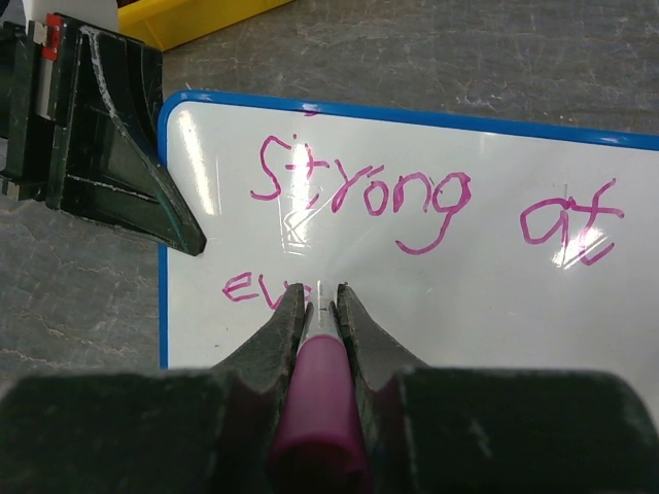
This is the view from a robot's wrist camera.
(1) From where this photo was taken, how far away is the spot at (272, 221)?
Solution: 21.9 cm
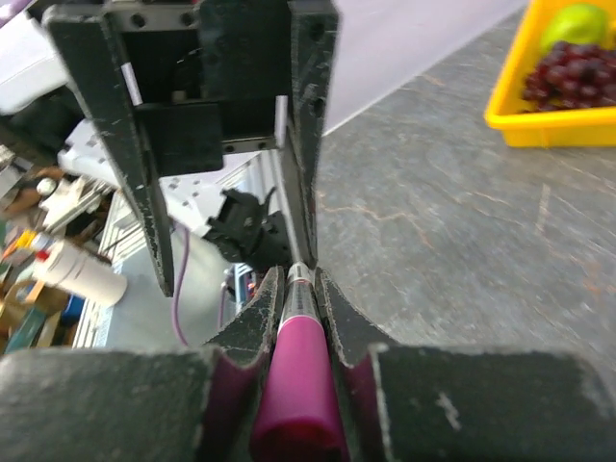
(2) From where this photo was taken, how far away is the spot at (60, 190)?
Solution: 135.9 cm
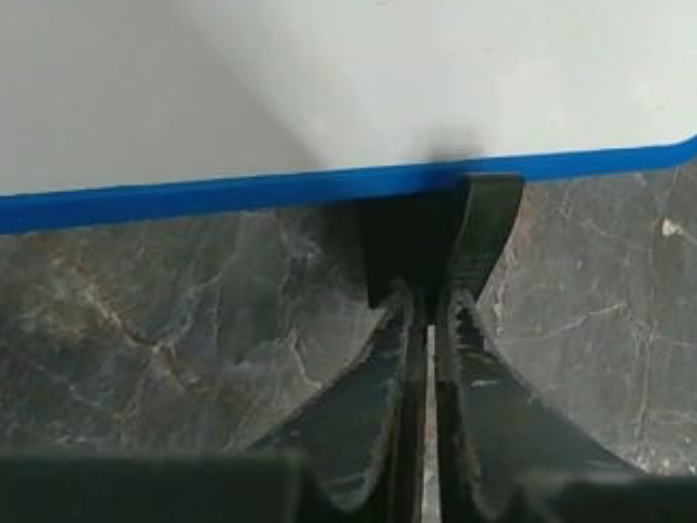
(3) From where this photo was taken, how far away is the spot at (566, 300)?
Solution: 19.9 cm
